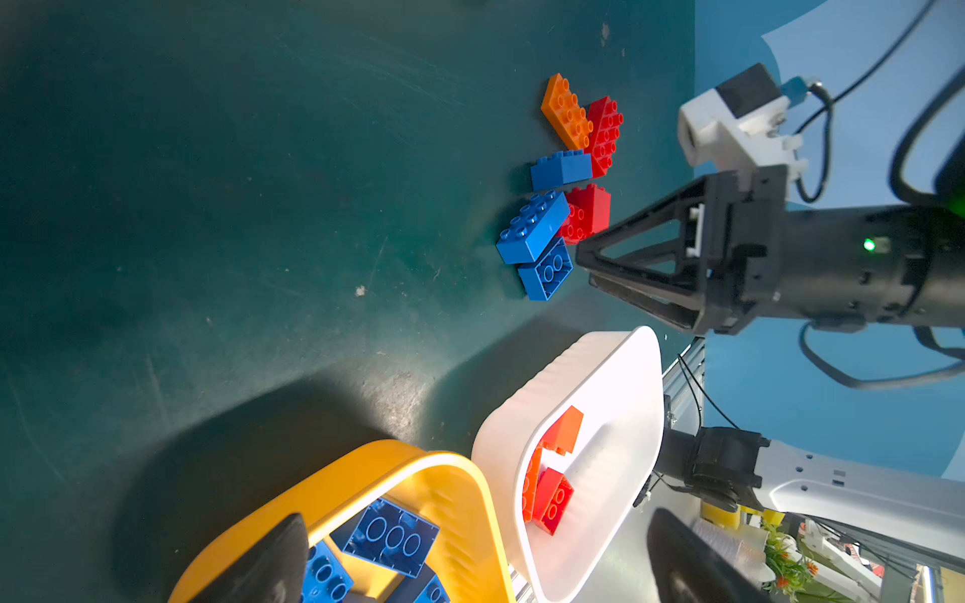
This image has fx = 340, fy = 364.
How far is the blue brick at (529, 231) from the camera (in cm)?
26.4
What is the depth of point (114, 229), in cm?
13.3
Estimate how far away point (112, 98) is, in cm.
13.0
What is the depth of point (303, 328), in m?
0.18
